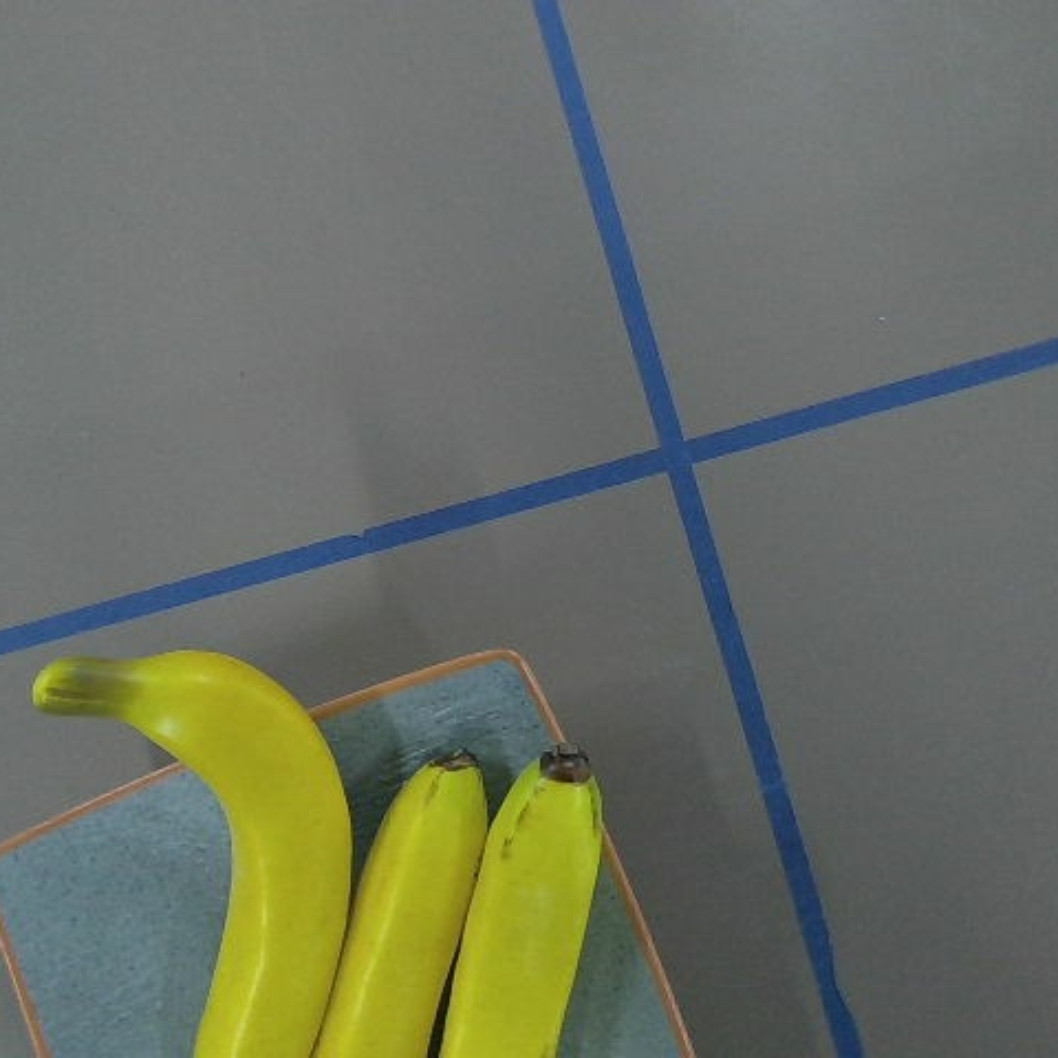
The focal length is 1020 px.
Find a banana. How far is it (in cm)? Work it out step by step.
Position in the image: (419, 876)
Edges: (357, 895), (463, 923)
Size in the image = sqrt((463 - 357)^2 + (923 - 895)^2) = 110 px
Physical size ≈ 3.8 cm
Distance from the camera = focal length * physical size / size in the image = 1020 * 3.8 / 110 = 35.2 cm
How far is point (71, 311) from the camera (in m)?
0.44
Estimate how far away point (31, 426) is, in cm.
43.5
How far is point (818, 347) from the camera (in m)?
0.42
